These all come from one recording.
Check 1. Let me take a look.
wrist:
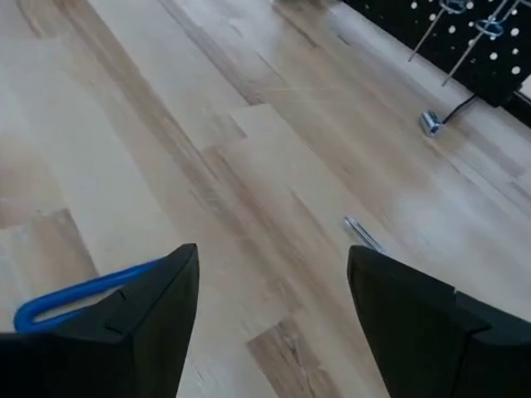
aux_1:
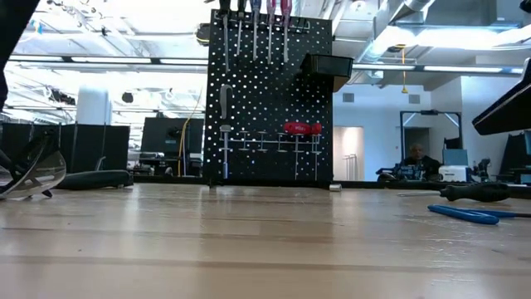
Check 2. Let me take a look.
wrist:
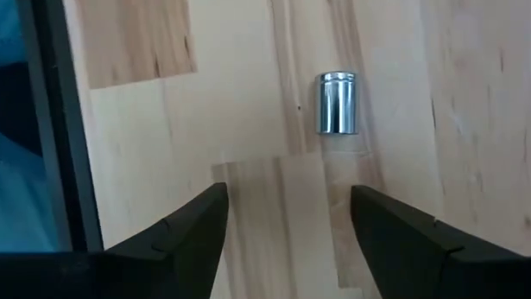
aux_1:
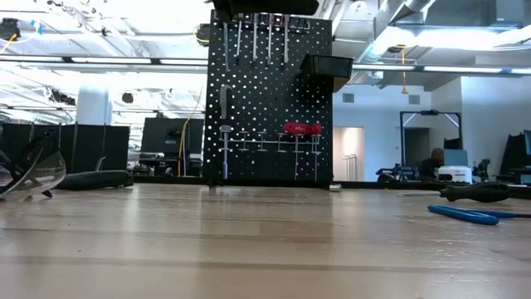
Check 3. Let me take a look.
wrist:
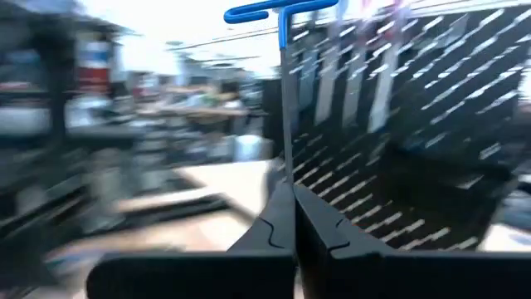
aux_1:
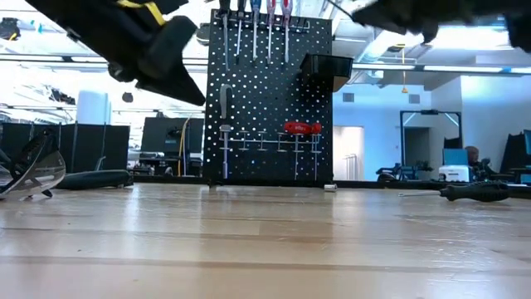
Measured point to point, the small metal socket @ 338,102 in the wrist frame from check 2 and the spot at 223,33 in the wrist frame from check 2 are 1.8 inches apart.
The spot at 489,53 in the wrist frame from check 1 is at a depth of 14.8 inches.
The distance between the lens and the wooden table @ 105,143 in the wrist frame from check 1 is 8.8 inches.
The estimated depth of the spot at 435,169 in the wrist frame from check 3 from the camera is 12.0 inches.
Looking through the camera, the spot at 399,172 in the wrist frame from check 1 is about 12.0 inches away.
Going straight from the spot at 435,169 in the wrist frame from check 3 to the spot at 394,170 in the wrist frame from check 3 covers 1.7 inches.
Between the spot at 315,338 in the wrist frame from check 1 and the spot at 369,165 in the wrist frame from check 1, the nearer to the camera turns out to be the spot at 315,338 in the wrist frame from check 1.
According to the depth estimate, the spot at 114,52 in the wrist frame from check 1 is 11.2 inches from the camera.
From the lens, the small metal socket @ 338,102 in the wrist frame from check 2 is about 3.6 inches away.
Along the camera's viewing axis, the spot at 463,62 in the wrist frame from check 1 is 15.6 inches out.
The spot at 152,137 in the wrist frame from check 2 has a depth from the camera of 4.1 inches.
